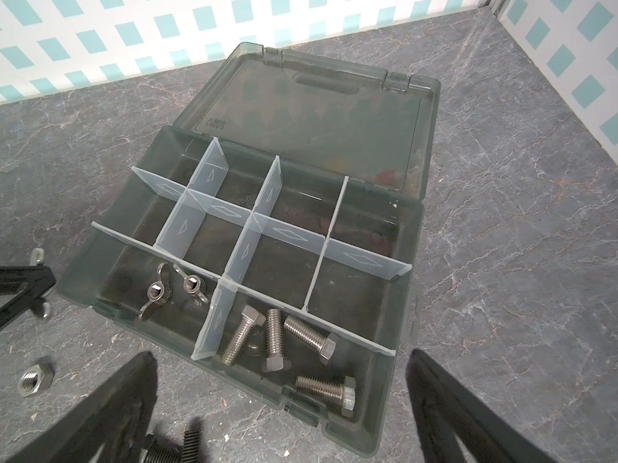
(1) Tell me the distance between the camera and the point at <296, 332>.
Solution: approximately 0.240 m
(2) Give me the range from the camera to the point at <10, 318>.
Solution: approximately 0.157 m
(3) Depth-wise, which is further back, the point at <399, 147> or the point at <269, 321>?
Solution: the point at <399, 147>
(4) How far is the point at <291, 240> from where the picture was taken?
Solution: approximately 0.275 m
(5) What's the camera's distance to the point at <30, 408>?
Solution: approximately 0.225 m
